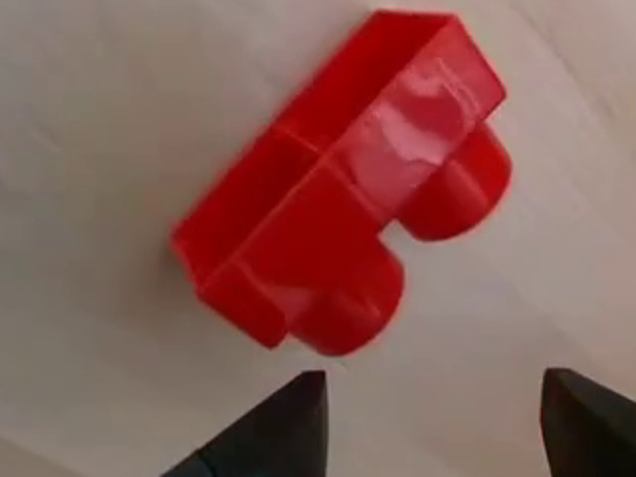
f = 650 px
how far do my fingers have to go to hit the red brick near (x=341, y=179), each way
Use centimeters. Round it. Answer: 1 centimeter left; 3 centimeters up; 2 centimeters forward
